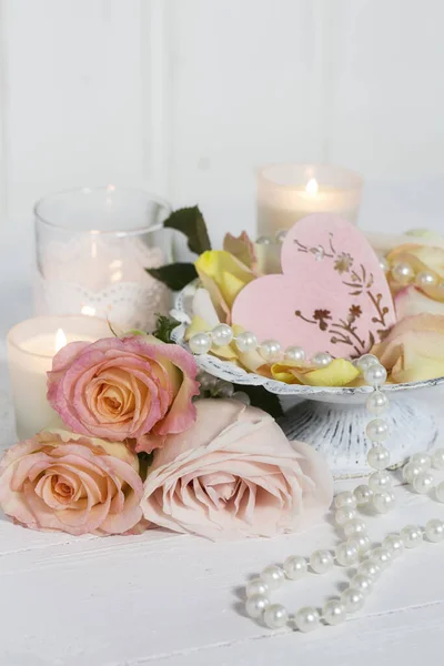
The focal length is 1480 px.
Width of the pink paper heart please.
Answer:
I'd put it at 7.1 cm.
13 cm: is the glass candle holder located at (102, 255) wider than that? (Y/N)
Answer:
N
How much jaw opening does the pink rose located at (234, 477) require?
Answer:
Maybe 7.4 cm.
